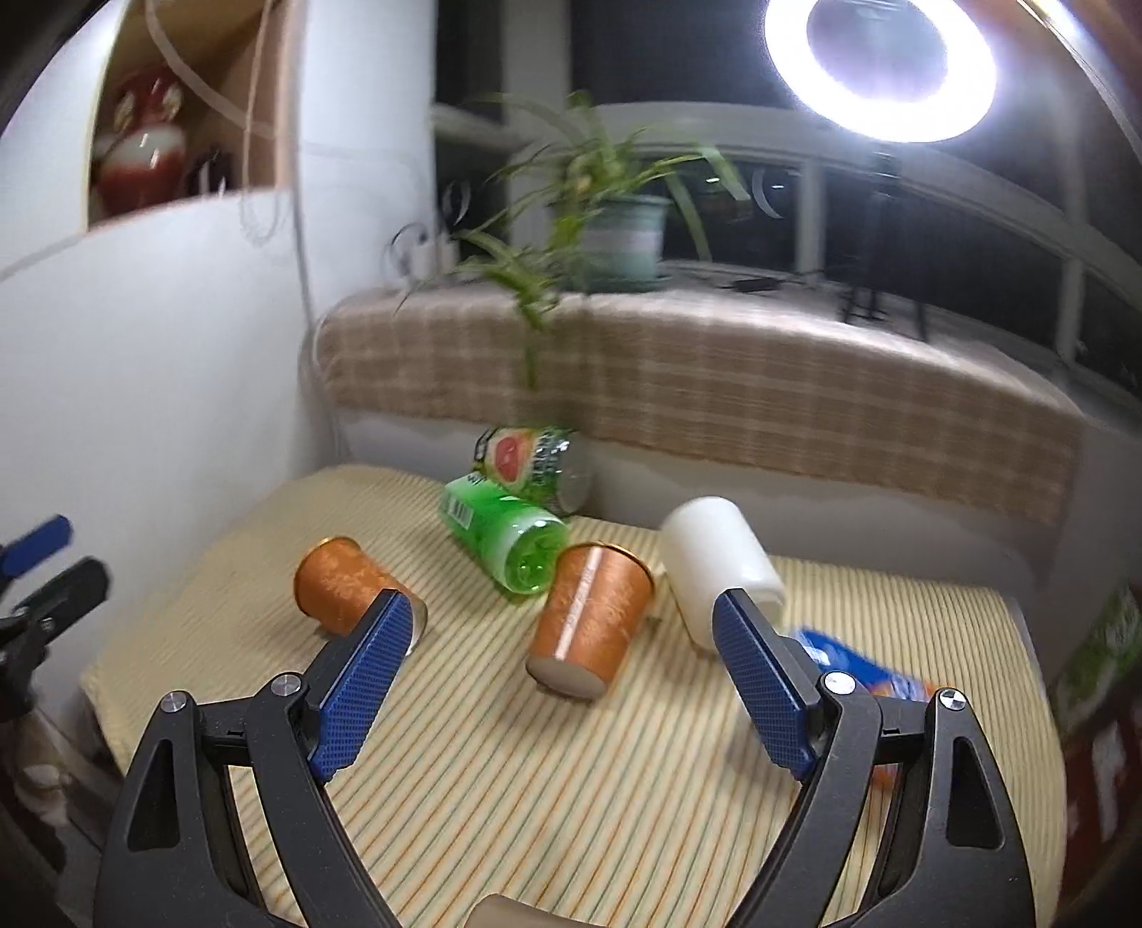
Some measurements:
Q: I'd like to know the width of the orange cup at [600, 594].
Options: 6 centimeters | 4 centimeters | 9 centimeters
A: 6 centimeters
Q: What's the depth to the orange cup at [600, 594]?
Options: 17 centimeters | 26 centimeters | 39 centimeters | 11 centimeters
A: 26 centimeters
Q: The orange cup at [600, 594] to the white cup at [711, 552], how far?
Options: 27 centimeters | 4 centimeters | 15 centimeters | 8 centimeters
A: 8 centimeters
